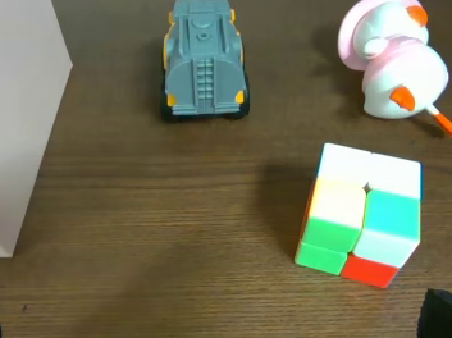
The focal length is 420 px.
Q: In this wrist camera shot, should the colour cube at (363, 214) be moved to the right or to the left to line up with the gripper?
A: left
Q: left or right: which way does the colour cube at (363, 214) go to reach the grey toy?
A: left
Q: If the robot picked up the grey toy, which way would it have to carry it in the image to reach the colour cube at (363, 214), down or up?
A: down
Q: i'm wondering: would 40 millimetres forward leave the fingertips short of the colour cube at (363, 214)?
A: yes
Q: Would moving the gripper ahead by 300 millimetres leave its fingertips short of the grey toy?
A: no
